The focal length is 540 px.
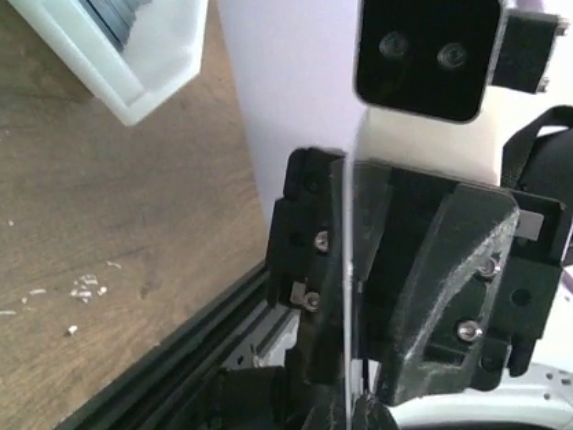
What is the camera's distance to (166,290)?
475 millimetres

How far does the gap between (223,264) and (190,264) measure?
2.94 inches

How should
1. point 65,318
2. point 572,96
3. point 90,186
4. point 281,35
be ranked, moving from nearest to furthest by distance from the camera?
point 65,318
point 90,186
point 572,96
point 281,35

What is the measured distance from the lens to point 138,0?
0.459m

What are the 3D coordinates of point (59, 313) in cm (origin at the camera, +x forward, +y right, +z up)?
(35.1, -14.1, -6.2)

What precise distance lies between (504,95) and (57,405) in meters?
0.308

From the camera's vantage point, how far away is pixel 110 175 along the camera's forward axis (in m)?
0.428

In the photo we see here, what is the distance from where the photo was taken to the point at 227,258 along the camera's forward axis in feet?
1.989

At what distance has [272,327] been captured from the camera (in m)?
0.691

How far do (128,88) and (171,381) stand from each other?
235 millimetres

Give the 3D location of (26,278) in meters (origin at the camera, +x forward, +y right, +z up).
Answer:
(0.331, -0.151, -0.038)

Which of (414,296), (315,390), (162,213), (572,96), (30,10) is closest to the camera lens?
(414,296)

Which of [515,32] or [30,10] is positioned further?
[30,10]

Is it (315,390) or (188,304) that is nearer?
(315,390)

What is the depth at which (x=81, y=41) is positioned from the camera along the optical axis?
1.170ft

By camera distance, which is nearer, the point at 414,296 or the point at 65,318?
the point at 414,296

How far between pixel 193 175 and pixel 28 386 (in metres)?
0.286

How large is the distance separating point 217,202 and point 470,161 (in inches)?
18.18

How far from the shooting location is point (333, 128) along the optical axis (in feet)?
2.446

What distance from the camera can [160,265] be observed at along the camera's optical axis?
47.0 centimetres

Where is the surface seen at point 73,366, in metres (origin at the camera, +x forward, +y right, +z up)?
(0.353, -0.135, -0.096)

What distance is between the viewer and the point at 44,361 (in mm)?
331

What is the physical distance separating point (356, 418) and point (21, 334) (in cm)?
28.8
